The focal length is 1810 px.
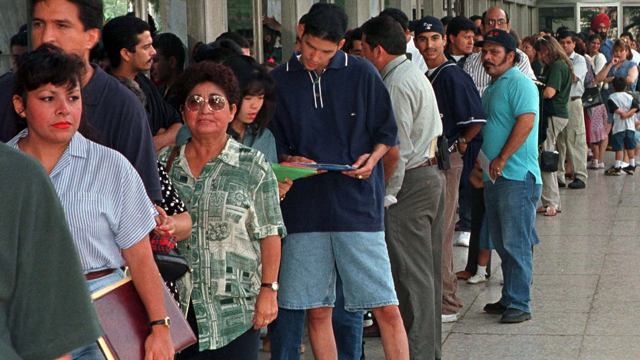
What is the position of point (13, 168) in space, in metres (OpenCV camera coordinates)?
(-0.52, -0.02, 3.08)

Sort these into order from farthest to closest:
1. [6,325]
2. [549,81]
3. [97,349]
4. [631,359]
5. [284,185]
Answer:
1. [549,81]
2. [631,359]
3. [284,185]
4. [97,349]
5. [6,325]

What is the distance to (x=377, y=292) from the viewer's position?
8.59 m

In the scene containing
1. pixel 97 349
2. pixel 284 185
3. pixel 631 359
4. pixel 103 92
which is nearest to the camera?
pixel 97 349

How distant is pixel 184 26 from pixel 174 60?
4.99m

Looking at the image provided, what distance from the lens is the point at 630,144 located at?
28.8 m

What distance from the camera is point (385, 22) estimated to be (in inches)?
402

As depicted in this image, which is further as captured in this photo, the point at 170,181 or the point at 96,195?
the point at 170,181

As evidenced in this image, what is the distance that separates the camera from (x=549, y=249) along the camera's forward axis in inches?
688

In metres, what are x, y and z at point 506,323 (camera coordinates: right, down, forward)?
(1.27, 0.97, 12.30)

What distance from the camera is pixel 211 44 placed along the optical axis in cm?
1155

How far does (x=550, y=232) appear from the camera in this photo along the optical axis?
758 inches

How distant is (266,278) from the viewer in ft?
23.4

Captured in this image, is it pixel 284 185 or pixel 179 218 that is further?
pixel 284 185

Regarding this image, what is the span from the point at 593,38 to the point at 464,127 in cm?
2251

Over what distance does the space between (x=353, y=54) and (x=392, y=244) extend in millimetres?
4200

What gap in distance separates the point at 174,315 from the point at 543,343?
18.8 feet

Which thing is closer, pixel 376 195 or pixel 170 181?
pixel 170 181

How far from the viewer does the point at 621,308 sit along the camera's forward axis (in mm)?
12852

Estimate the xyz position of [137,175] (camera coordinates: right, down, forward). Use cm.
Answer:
(-56, -1, 557)

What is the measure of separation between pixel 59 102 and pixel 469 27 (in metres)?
13.4

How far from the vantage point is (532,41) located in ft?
77.7

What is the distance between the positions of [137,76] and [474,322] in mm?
3755
